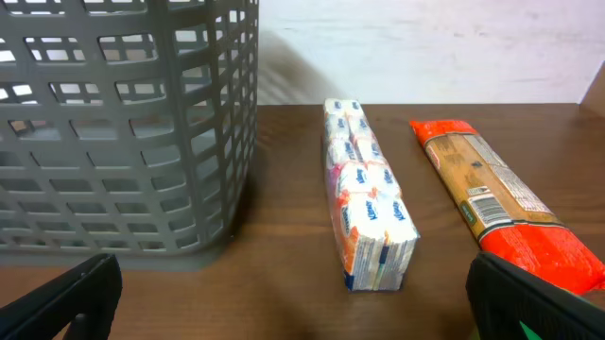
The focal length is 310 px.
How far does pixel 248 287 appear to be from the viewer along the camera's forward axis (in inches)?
11.04

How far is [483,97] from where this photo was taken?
0.611m

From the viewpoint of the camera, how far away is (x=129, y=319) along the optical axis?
25.5cm

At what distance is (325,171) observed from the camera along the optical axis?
0.395 meters

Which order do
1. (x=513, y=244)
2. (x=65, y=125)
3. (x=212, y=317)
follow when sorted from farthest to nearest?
(x=513, y=244) > (x=212, y=317) > (x=65, y=125)

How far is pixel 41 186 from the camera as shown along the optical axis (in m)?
0.212

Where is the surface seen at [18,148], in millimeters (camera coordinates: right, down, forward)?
(-174, -12, 188)

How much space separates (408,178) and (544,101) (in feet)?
1.395

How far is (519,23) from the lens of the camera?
530 millimetres

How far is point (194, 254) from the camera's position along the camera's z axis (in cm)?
28.6

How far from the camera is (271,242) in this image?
325mm

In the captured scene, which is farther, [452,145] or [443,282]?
[452,145]

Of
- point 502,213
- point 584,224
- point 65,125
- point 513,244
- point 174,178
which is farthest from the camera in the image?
point 584,224

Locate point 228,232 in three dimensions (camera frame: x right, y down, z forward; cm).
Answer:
(-7.5, 6.7, 32.0)

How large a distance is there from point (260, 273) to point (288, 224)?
0.230 feet

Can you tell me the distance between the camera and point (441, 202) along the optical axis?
0.374 metres

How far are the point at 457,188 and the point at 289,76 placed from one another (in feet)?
1.213

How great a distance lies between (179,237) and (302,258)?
12.1 centimetres

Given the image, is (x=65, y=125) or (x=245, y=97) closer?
(x=65, y=125)

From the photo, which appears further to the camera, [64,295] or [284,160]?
[284,160]

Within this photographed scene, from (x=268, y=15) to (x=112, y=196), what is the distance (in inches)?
16.93

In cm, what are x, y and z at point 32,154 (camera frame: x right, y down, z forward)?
(-17.1, -0.9, 19.4)

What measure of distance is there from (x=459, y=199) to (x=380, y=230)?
170mm
